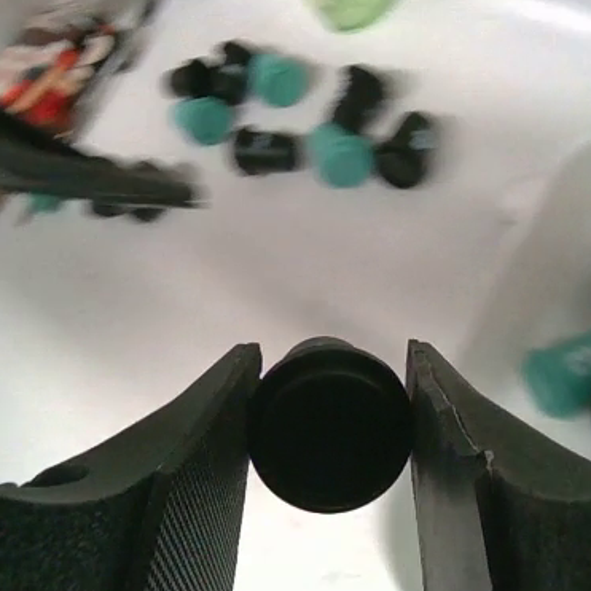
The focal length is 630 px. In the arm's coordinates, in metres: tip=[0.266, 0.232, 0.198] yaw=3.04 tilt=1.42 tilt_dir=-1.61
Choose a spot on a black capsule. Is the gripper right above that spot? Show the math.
Black capsule: pixel (258, 152)
Going straight down, the gripper lands at: (479, 505)
Offset right in the picture ≈ -0.116 m
Offset up in the picture ≈ 0.237 m
Picture right, in the arm's axes = (cos(yaw), sin(yaw)) = (cos(3.04), sin(3.04)) = (-0.995, 0.101)
Picture up, in the arm's axes = (-sin(yaw), cos(yaw)) = (-0.101, -0.995)
Move = offset right × picture right + offset up × picture up = -0.116 × (-0.995, 0.101) + 0.237 × (-0.101, -0.995) = (0.091, -0.248) m
Goal = tip + move = (0.266, 0.232) + (0.091, -0.248) = (0.357, -0.016) m
Length of the move = √(0.091² + (-0.248)²) = 0.264 m
Lined up (within 0.02 m)? 0.264 ≥ 0.02, so no
